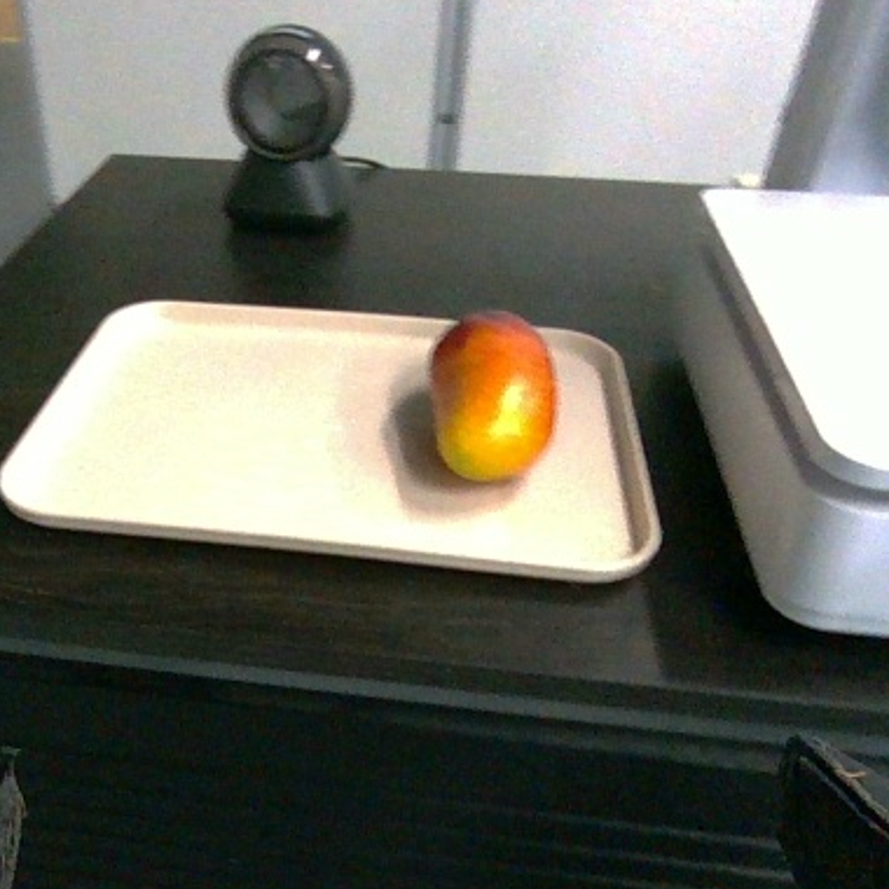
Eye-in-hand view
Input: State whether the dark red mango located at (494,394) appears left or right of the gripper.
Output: I'd say right.
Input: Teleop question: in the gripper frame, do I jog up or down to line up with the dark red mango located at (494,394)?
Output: For pointing at the dark red mango located at (494,394), the required vertical shift in the gripper's own frame is down.
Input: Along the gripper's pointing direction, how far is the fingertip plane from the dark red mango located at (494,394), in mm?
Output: 334 mm.
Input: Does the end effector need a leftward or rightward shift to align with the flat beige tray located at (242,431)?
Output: left
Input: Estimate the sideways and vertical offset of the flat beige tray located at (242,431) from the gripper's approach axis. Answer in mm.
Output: You'd move 40 mm to the left and 125 mm down.
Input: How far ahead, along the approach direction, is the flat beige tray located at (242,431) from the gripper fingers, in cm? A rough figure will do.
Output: It's 38 cm.
